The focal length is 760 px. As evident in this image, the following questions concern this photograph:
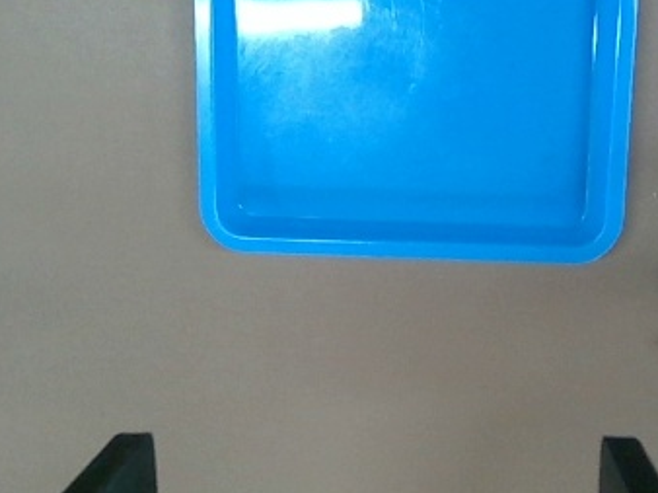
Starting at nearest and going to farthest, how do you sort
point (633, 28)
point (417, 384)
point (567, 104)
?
point (633, 28)
point (567, 104)
point (417, 384)

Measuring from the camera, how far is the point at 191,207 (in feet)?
2.113

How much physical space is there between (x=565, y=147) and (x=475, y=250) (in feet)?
0.360

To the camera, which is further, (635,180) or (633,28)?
(635,180)

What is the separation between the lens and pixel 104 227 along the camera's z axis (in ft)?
2.164

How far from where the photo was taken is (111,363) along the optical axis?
2.259ft

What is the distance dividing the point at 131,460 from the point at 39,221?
56.2cm

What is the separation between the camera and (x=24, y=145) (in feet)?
2.143

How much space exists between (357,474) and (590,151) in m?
0.345

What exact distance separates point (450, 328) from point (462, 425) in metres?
0.089

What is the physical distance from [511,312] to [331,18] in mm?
281

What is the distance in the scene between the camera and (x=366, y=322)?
644mm

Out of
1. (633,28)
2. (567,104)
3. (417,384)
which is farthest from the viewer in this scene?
(417,384)

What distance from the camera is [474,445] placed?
2.153ft

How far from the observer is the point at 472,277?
2.038 feet

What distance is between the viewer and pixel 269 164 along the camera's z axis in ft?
2.048

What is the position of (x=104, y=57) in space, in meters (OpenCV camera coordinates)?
(-0.180, -0.153, 0.625)

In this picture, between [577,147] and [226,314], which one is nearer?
[577,147]

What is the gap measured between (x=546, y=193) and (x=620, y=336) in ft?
0.451

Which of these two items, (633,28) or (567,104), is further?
(567,104)

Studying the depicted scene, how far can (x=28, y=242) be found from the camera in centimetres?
67.3

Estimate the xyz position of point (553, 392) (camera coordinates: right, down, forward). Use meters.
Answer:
(0.192, 0.125, 0.634)

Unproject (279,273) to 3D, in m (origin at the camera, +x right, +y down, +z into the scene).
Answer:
(-0.040, 0.022, 0.646)
